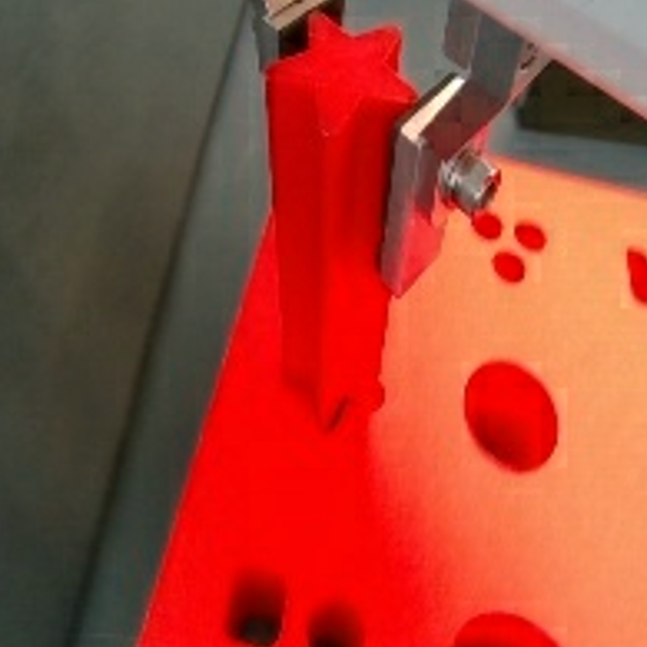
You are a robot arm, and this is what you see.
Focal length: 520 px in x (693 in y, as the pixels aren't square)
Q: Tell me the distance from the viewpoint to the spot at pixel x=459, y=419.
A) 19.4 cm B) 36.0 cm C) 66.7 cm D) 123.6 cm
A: A
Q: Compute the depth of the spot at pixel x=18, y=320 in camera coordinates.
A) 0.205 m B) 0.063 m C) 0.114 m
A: A
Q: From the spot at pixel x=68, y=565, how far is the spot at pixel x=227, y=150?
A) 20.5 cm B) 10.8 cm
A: A
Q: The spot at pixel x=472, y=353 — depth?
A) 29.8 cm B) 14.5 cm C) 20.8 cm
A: C
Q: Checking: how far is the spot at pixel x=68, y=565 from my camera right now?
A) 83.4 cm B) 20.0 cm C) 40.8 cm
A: B
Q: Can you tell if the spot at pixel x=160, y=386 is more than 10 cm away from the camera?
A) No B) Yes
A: B
